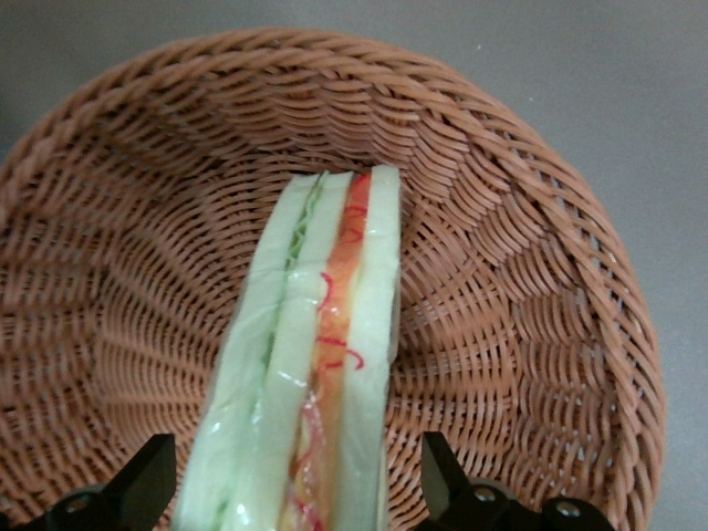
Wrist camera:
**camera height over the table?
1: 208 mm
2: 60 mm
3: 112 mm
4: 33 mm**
1

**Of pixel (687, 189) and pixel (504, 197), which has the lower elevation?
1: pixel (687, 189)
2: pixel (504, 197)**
1

